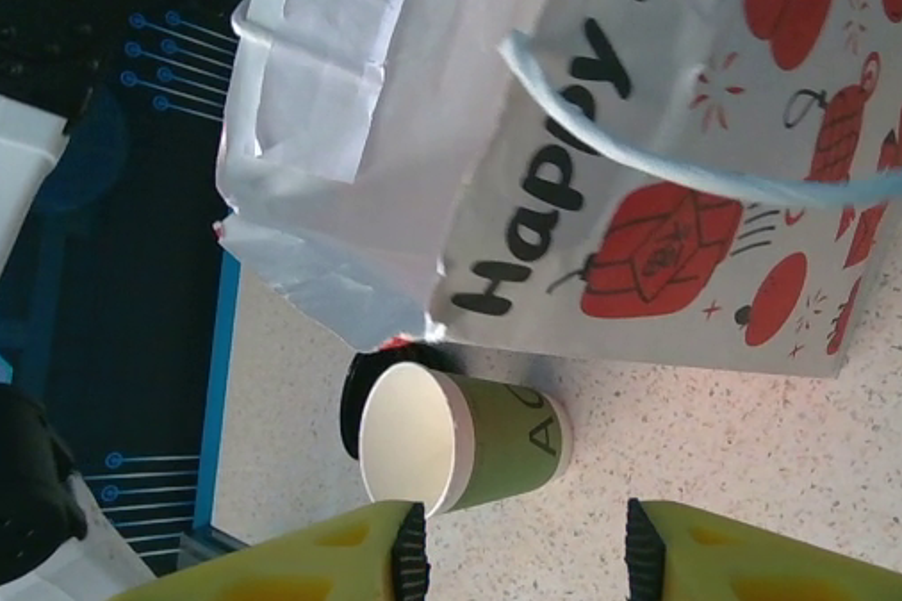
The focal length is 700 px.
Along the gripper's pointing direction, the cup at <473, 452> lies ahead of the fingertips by 0.217 m.
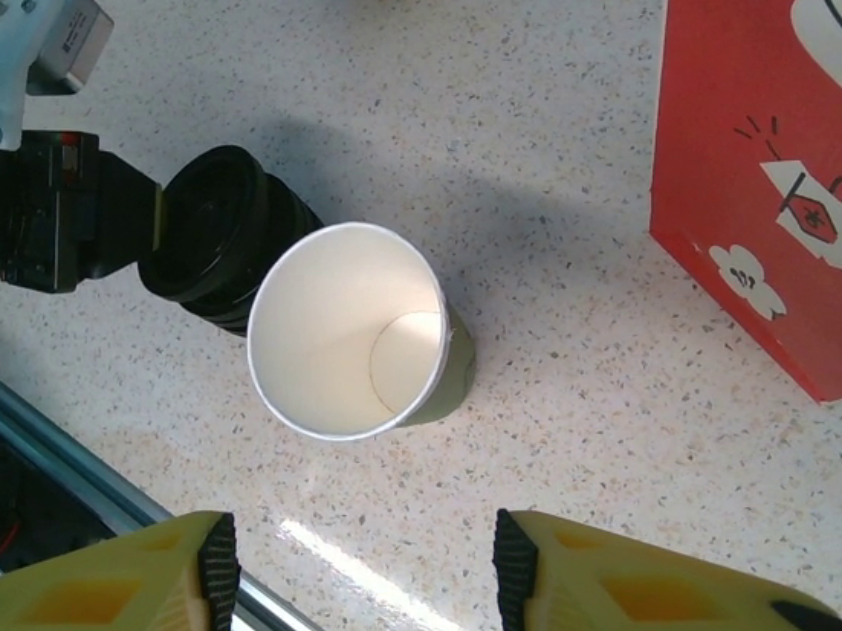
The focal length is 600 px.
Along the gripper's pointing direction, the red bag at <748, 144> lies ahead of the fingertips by 0.101 m.
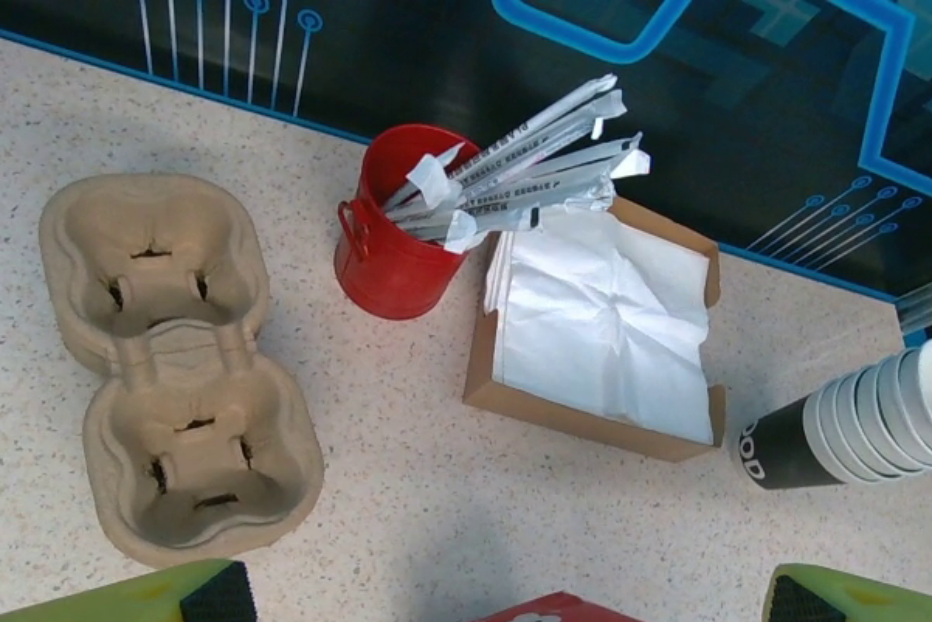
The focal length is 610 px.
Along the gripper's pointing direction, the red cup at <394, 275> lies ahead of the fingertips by 0.328 m.
